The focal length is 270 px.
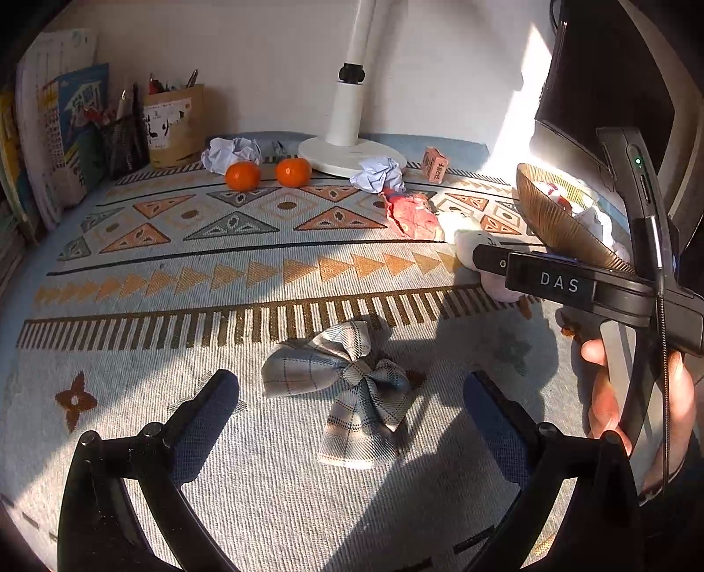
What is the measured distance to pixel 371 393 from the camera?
122 millimetres

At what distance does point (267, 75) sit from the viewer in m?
0.309

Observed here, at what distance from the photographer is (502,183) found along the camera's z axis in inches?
17.15

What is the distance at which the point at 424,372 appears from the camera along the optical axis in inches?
6.00

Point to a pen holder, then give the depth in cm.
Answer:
(174, 125), 25.6 cm

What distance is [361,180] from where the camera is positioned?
0.867 ft

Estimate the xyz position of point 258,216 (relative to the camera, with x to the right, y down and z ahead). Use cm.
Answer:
(-8.4, -7.2, 23.6)

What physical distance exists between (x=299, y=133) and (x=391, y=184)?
24.4cm

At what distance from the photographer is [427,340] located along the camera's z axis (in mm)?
169

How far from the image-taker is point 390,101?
0.386 m

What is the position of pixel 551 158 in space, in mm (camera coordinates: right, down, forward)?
(553, -369, 511)

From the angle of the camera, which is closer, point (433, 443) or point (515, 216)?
point (433, 443)

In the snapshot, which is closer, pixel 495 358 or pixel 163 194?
pixel 495 358

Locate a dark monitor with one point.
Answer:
[616,66]

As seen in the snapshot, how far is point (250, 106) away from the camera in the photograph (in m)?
0.343

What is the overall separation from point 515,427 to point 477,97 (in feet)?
1.896

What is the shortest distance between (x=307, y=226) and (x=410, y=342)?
0.137 metres

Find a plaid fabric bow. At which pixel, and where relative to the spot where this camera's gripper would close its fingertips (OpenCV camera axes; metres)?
[352, 396], offset (0.002, 0.015, -0.007)

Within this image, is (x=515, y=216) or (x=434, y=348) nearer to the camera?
(x=434, y=348)

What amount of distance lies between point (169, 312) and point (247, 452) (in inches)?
4.16
